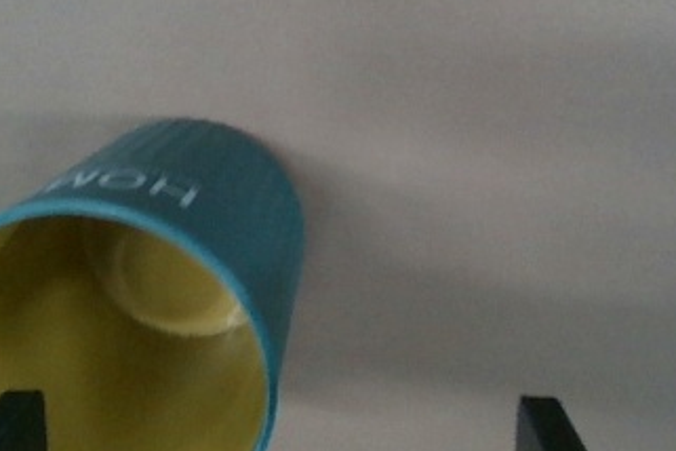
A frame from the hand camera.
How far is the cup near (x=129, y=291) from the end of the gripper fingers (centimeters)?

11.6 centimeters

